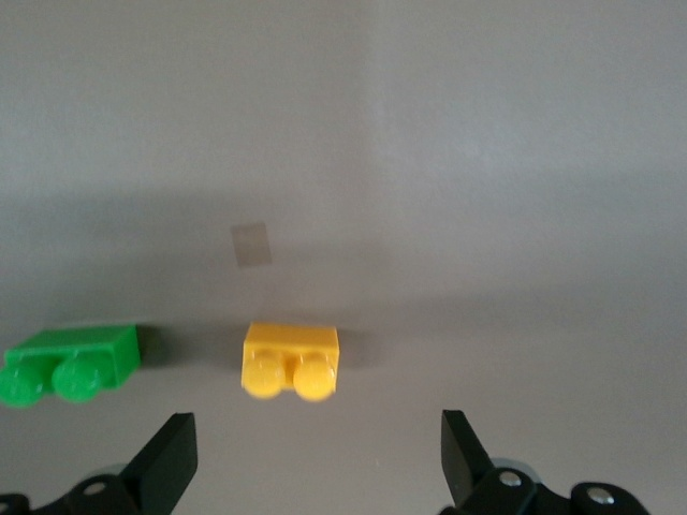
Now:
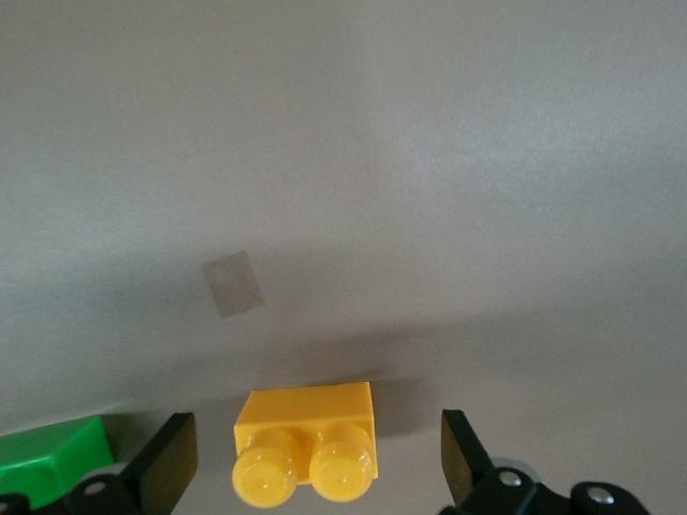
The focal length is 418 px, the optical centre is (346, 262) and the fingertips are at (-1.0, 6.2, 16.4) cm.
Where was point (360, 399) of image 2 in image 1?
[329, 337]
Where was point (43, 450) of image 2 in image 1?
[100, 340]
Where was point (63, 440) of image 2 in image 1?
[112, 336]
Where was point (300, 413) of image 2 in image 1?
[287, 341]
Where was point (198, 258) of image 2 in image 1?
[228, 220]
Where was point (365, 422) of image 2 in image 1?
[332, 352]
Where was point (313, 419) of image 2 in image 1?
[297, 346]
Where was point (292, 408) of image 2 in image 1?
[282, 337]
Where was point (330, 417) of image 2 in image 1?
[308, 347]
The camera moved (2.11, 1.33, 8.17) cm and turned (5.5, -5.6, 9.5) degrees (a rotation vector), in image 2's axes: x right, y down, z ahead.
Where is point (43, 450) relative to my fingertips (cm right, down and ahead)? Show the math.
In image 1: (100, 340)
Lens distortion: small
With the camera's turn undone = (100, 340) rotated by (-5.5, 5.6, -9.5) degrees = (165, 413)
Parallax in x = 165 - 43 = 122 px
Pixels from centre = 165 - 346 = -181 px
Depth = (focal length * move right - pixels from centre * move ahead) / parallax = (418 * 2.11 - (-181) * 8.17) / 122 = (881.98 - (-1478.77)) / 122 = 2360.75 / 122 = 19.4 cm
Right of the camera: about -14.3 cm
Down from the camera: about 8.8 cm
From the fingertips = (right, down, depth) - fingertips = (-14.3, 8.8, 19.4) - (-1.0, 6.2, 16.4) = (-13.3, 2.6, 3.0) cm
Between the fingers? no
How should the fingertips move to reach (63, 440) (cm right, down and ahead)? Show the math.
In image 1: (112, 336)
Lens distortion: small
With the camera's turn undone = (112, 336) rotated by (-5.5, 5.6, -9.5) degrees = (176, 407)
Parallax in x = 176 - 63 = 113 px
Pixels from centre = 176 - 346 = -170 px
Depth = (focal length * move right - pixels from centre * move ahead) / parallax = (418 * 2.11 - (-170) * 8.17) / 113 = (881.98 - (-1388.9)) / 113 = 2270.88 / 113 = 20.1 cm
Right of the camera: about -13.8 cm
Down from the camera: about 8.7 cm
From the fingertips = (right, down, depth) - fingertips = (-13.8, 8.7, 20.1) - (-1.0, 6.2, 16.4) = (-12.8, 2.5, 3.7) cm
Between the fingers? no
